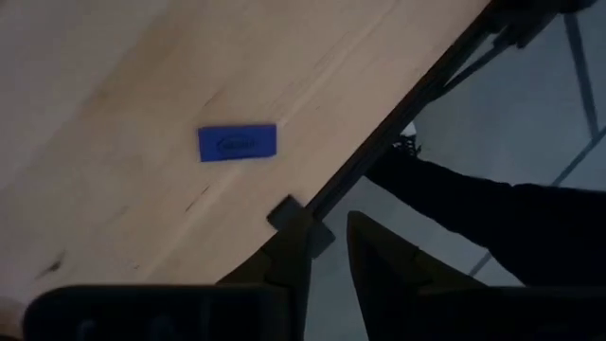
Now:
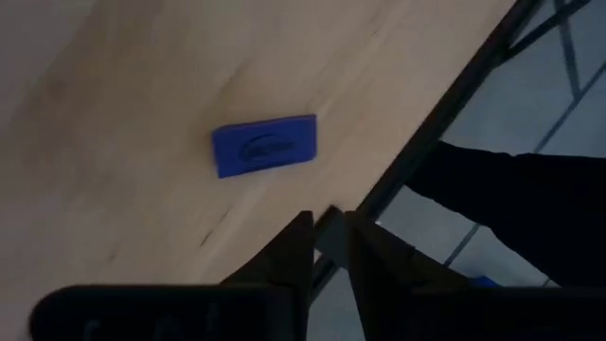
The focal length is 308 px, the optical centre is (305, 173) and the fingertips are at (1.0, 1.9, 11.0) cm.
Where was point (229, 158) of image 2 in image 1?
[209, 149]
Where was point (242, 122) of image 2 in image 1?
[220, 125]
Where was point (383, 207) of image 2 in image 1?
[335, 203]
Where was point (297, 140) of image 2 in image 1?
[261, 141]
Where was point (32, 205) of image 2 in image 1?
[76, 170]
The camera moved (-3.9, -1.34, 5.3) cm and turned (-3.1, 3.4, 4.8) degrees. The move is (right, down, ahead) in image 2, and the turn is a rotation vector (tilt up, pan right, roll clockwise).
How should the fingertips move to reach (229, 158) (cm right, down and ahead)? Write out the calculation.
In image 1: (209, 149)
Lens distortion: small
With the camera's turn undone = (209, 149) rotated by (3.1, -3.4, -4.8) degrees = (186, 141)
Parallax in x = 186 - 229 = -43 px
Pixels from centre = 186 - 305 = -119 px
Depth = (focal length × move right - pixels from centre × move ahead) / parallax = (308 × (-3.9) - (-119) × 5.3) / (-43) = (-1201.2 - (-630.7)) / (-43) = -570.5 / (-43) = 13.3 cm
Right of the camera = (x - centre x) × depth / focal length = (229 - 305) × 13.3 / 308 = -3.3 cm
Down from the camera = (y - centre y) × depth / focal length = (158 - 173) × 13.3 / 308 = -0.6 cm
From the fingertips = (right, down, depth) - fingertips = (-3.3, -0.6, 13.3) - (1.0, 1.9, 11.0) = (-4.3, -2.5, 2.3) cm
Between the fingers? no
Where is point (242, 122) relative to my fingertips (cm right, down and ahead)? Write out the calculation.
In image 1: (220, 125)
Lens distortion: small
With the camera's turn undone = (220, 125) rotated by (3.1, -3.4, -4.8) degrees = (195, 115)
Parallax in x = 195 - 242 = -47 px
Pixels from centre = 195 - 305 = -110 px
Depth = (focal length × move right - pixels from centre × move ahead) / parallax = (308 × (-3.9) - (-110) × 5.3) / (-47) = (-1201.2 - (-583)) / (-47) = -618.2 / (-47) = 13.2 cm
Right of the camera = (x - centre x) × depth / focal length = (242 - 305) × 13.2 / 308 = -2.7 cm
Down from the camera = (y - centre y) × depth / focal length = (122 - 173) × 13.2 / 308 = -2.2 cm
From the fingertips = (right, down, depth) - fingertips = (-2.7, -2.2, 13.2) - (1.0, 1.9, 11.0) = (-3.7, -4.1, 2.2) cm
Between the fingers? no
